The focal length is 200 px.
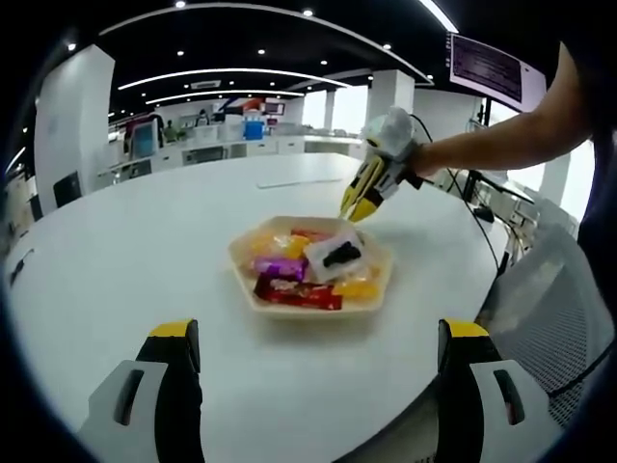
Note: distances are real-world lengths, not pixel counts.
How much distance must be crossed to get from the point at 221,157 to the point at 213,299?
3.283 meters

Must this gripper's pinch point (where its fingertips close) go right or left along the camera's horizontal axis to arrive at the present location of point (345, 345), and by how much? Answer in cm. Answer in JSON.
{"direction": "right", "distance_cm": 3.1}

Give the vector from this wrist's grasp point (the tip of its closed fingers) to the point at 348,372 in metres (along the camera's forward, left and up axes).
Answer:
(0.025, -0.031, -0.072)

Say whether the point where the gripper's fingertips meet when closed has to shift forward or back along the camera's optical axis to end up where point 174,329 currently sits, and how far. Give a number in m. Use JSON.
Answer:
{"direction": "back", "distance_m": 0.049}

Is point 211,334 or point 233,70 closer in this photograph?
point 211,334

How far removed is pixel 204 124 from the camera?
172.93 inches

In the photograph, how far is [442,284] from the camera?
0.849 feet

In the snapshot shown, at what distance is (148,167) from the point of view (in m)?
1.640

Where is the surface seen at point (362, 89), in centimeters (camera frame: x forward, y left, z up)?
(455.2, -127.4, 405.9)

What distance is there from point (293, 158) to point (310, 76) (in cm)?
517.5

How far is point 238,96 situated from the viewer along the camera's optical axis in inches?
212.20

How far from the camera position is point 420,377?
0.138 meters

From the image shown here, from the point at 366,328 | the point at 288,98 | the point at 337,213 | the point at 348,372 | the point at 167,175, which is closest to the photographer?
the point at 348,372

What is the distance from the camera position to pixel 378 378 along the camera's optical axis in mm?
143

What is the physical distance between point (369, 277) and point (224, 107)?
22.341 feet

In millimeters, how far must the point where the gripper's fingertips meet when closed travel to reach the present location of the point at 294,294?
87

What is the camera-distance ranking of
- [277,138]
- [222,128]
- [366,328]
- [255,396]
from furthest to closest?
[277,138], [222,128], [366,328], [255,396]

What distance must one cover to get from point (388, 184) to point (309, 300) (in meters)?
0.216

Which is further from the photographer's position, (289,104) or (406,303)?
(289,104)

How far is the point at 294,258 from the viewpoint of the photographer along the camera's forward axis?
25.7cm

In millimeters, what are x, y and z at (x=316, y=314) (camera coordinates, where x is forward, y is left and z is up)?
(187, 0, -78)

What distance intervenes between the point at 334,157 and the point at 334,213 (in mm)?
822

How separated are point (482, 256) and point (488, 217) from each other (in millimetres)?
333

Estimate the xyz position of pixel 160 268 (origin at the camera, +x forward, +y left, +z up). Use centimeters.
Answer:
(23.5, 23.2, -5.1)

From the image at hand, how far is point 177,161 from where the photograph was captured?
177.2cm

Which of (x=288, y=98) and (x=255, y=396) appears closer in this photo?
(x=255, y=396)

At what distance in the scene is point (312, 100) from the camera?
5.493 m
